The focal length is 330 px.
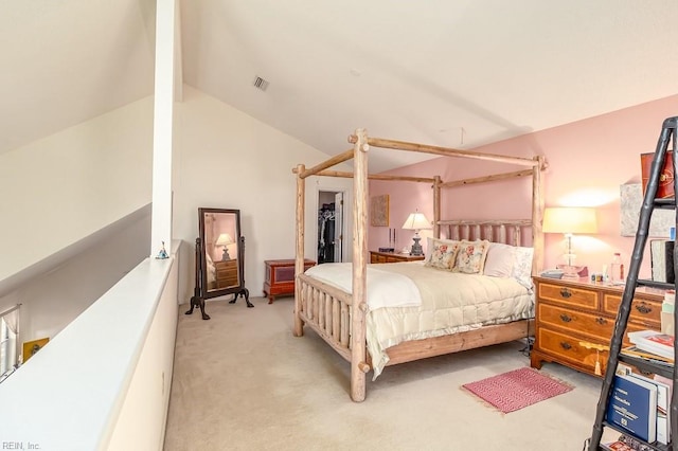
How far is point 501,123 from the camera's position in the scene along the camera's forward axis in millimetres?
3625

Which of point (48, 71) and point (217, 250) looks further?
point (217, 250)

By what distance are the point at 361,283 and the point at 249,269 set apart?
145 inches

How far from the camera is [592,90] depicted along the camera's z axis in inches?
109

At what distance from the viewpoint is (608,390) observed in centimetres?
133

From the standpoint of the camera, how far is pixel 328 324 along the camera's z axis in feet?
10.2

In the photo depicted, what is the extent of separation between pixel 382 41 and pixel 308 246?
13.2ft

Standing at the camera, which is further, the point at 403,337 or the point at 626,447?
the point at 403,337

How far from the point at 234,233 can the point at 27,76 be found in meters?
3.03

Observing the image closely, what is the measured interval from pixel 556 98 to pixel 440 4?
4.73ft

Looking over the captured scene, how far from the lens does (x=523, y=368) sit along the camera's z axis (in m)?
2.99

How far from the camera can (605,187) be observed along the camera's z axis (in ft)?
9.81

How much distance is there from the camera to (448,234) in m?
4.69

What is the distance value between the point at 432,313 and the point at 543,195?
185 centimetres

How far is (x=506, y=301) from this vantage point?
3.17 metres

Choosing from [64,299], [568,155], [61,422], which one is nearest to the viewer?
[61,422]

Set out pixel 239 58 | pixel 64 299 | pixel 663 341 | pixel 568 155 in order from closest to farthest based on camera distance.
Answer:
pixel 663 341
pixel 568 155
pixel 239 58
pixel 64 299

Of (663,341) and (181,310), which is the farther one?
(181,310)

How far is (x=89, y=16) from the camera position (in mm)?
2512

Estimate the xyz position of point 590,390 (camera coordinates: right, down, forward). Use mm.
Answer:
(1975, 1293, 2619)

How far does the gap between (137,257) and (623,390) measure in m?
5.82

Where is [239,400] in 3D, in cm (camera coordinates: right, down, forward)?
(-72, 128, 243)

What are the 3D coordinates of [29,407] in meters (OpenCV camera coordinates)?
(-0.51, 0.30, 0.54)
